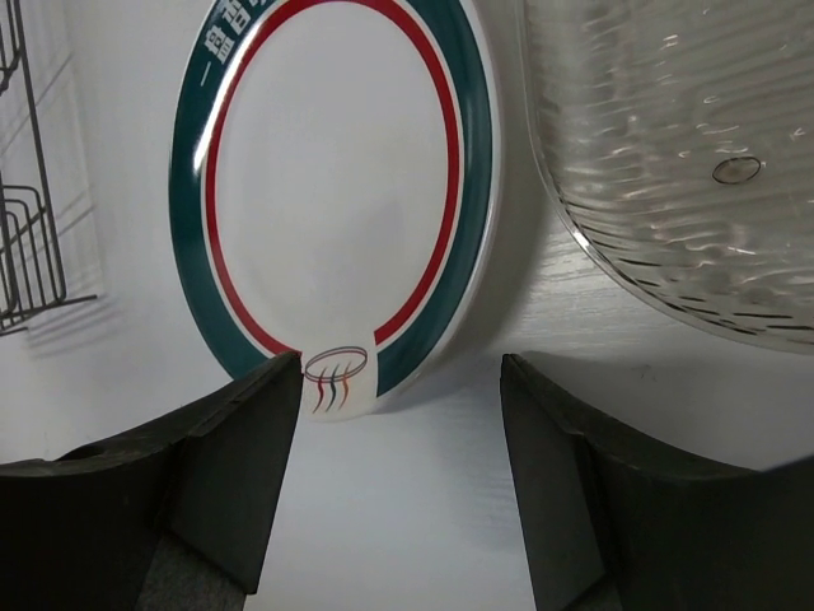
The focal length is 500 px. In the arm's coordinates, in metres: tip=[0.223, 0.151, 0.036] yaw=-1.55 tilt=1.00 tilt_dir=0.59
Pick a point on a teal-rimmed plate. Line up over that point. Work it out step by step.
Teal-rimmed plate: pixel (345, 191)
Going straight down, the gripper lands at: (414, 362)
Gap right in the picture ~ -0.045 m
Gap up in the picture ~ 0.058 m
Picture right, in the arm's axes = (cos(yaw), sin(yaw)) = (cos(-1.55), sin(-1.55)) = (0.021, -1.000)
Picture up, in the arm's axes = (-sin(yaw), cos(yaw)) = (1.000, 0.021)
Move = gap right * picture right + gap up * picture up = -0.045 * (0.021, -1.000) + 0.058 * (1.000, 0.021) = (0.057, 0.046) m
Target = tip + move = (0.223, 0.151) + (0.057, 0.046) = (0.280, 0.197) m
Distance to move = sqrt(0.057**2 + 0.046**2) = 0.073 m
Lined up before the move (within 0.02 m)? 0.073 >= 0.02, so no
